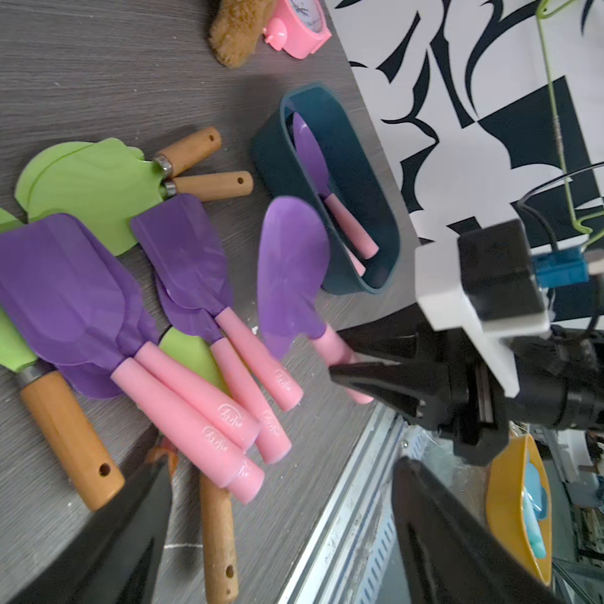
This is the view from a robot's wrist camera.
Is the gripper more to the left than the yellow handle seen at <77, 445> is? no
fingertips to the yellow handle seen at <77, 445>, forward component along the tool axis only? about 0.073 m
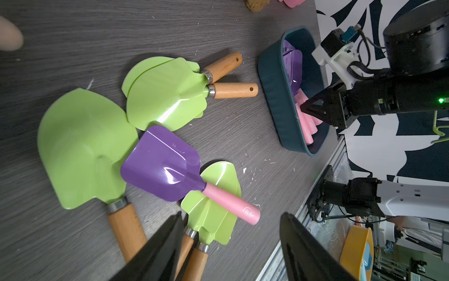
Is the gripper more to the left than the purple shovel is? no
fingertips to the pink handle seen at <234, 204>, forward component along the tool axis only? about 0.098 m
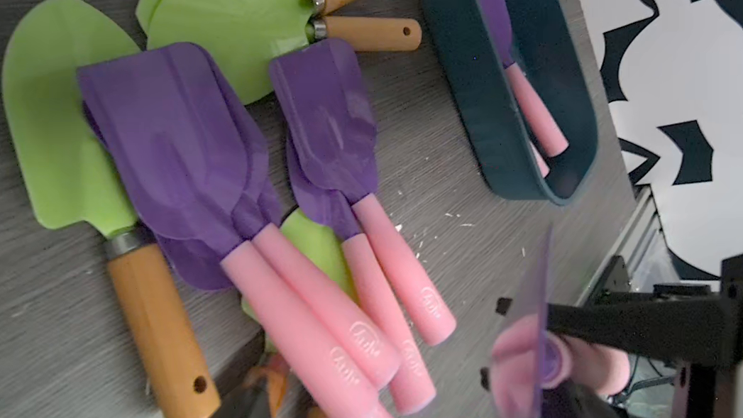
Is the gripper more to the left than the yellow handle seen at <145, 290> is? no
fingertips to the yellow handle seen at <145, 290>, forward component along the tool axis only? about 0.096 m
